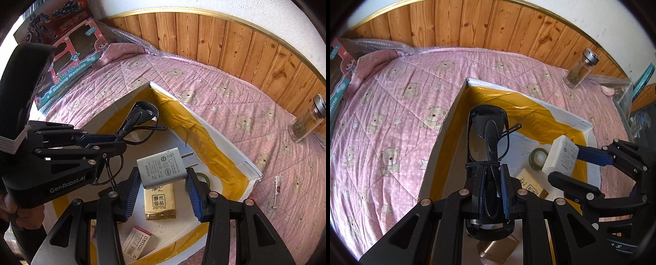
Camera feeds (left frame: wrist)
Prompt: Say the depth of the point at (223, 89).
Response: 343mm

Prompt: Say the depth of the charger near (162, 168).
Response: 113mm

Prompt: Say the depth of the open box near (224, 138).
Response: 141mm

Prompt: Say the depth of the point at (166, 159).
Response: 116mm

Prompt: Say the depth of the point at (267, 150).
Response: 236mm

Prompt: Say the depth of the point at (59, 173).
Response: 61mm

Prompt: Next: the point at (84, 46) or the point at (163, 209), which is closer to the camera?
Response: the point at (163, 209)

